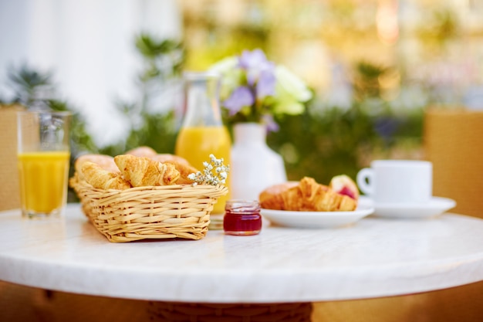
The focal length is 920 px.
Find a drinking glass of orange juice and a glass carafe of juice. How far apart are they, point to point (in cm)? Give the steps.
Drinking glass of orange juice: pixel (43, 161), depth ≈ 124.2 cm
Glass carafe of juice: pixel (204, 126), depth ≈ 128.2 cm
Offset in the image plane ≈ 22.2 cm
Depth offset = 128.2 - 124.2 = 4.0 cm
Total distance = √(offset in the image plane² + depth offset²) = √(22.2² + 4.0²) = 22.6 cm
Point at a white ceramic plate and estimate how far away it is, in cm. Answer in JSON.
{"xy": [316, 218], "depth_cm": 114.1}
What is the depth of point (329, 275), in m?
0.880
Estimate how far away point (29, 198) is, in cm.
123.9
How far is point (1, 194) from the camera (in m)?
1.534
